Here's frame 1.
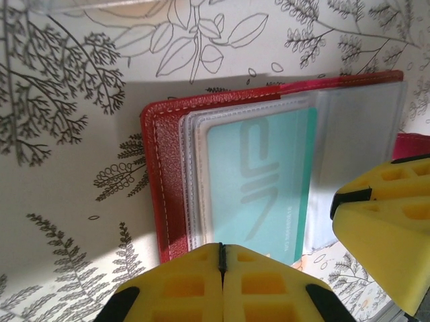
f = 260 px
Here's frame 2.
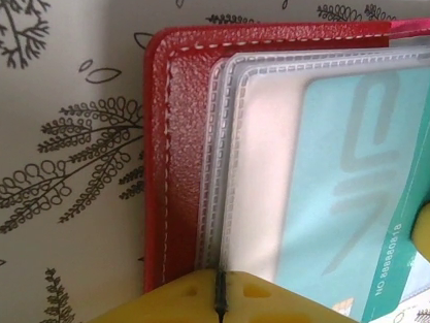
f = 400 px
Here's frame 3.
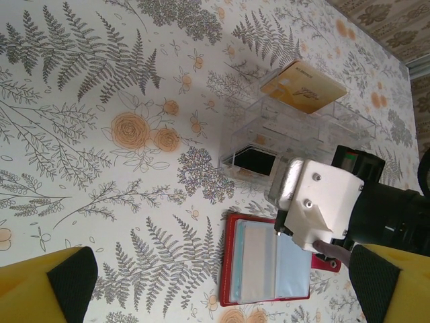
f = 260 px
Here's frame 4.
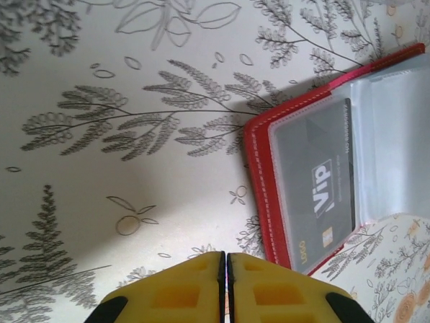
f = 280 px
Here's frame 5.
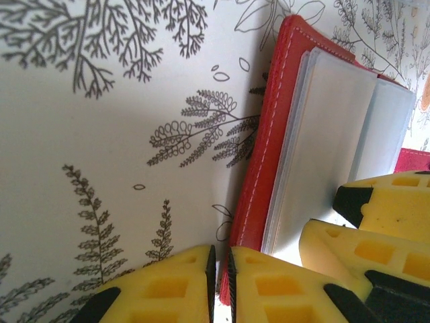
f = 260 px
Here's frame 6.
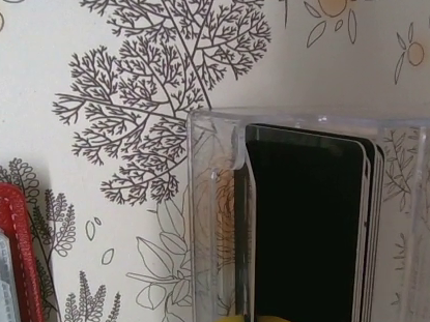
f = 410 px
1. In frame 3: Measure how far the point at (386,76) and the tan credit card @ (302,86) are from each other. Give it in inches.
I get 20.9 in.
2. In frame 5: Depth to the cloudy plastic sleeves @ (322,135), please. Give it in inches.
4.3 in.
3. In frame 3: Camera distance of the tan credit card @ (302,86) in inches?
Close to 10.9 in.
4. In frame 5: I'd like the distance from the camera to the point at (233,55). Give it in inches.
Looks like 3.1 in.
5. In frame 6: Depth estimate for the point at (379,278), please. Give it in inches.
6.4 in from the camera.
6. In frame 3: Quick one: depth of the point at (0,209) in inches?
I'd say 8.2 in.
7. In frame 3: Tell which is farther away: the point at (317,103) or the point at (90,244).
The point at (317,103) is the more distant one.
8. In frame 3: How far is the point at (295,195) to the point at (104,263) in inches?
Estimated: 7.2 in.
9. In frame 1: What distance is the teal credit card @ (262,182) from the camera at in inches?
Estimated at 4.4 in.
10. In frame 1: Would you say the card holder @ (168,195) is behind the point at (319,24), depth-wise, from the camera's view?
no
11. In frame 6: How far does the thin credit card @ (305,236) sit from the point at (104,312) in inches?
2.9 in or so.
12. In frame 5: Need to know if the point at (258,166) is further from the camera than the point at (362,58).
no
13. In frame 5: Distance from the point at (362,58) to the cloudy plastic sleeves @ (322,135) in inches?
They're about 2.4 in apart.
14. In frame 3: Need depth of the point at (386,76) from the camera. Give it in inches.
Approximately 26.0 in.
